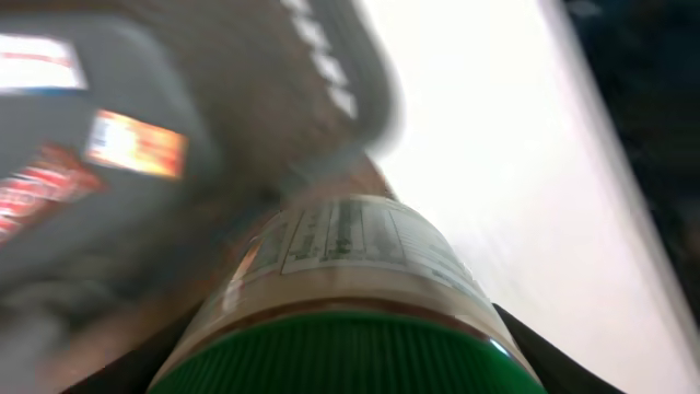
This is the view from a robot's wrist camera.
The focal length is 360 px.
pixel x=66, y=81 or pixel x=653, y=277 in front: pixel x=66, y=81
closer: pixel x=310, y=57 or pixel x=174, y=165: pixel x=310, y=57
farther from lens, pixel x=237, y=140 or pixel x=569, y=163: pixel x=569, y=163
